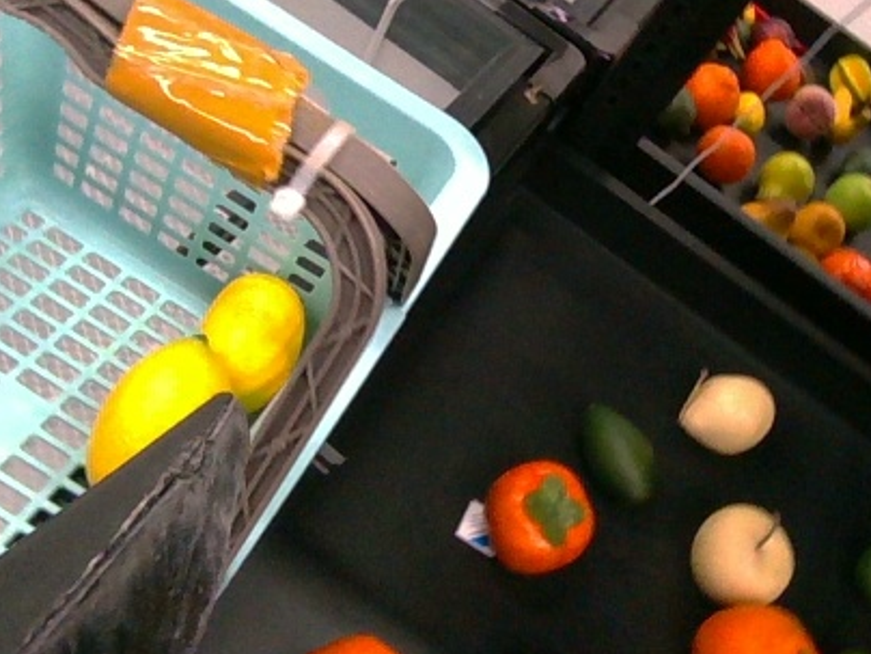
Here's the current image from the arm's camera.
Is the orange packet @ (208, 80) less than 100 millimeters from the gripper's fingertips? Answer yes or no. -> No.
